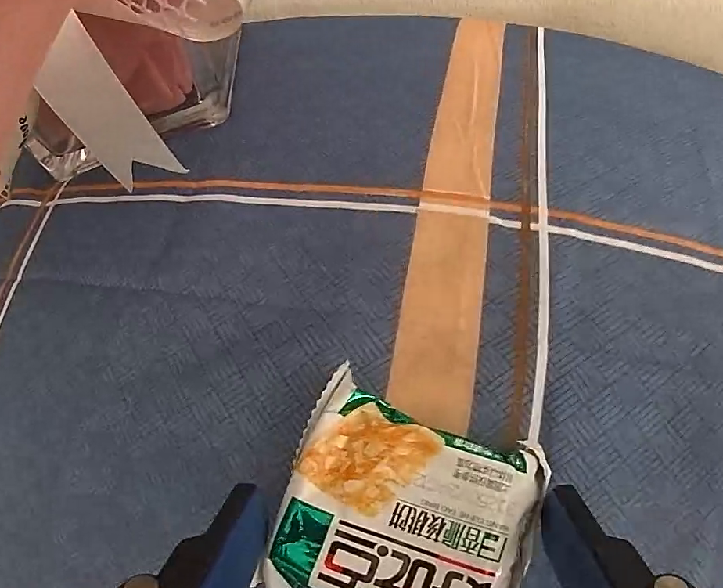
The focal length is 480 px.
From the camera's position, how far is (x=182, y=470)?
141 millimetres

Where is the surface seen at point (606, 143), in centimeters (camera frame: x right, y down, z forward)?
(10.3, -6.8, 18.1)

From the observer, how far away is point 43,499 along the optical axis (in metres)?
0.142

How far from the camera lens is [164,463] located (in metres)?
0.143

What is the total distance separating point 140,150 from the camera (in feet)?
0.551

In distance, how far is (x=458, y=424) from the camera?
0.446ft

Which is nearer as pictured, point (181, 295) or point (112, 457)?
point (112, 457)

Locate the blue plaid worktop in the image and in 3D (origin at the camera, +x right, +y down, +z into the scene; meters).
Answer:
[678, 332], at (0.108, 0.010, 0.139)

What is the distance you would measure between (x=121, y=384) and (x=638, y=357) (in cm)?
18.0

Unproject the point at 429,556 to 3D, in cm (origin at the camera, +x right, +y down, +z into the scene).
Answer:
(1.5, 6.1, 10.0)

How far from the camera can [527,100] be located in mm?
198

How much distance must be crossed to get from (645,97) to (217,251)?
0.211 m

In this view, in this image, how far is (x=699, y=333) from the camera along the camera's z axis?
0.138m

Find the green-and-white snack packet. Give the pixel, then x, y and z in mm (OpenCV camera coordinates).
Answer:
(404,528), at (10, 55, 104)

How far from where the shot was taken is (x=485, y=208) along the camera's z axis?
0.560ft

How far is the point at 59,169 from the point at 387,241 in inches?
7.37

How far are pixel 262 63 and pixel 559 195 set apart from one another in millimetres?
169

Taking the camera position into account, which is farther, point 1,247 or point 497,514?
point 1,247

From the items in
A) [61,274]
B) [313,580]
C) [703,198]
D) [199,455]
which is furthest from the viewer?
[61,274]
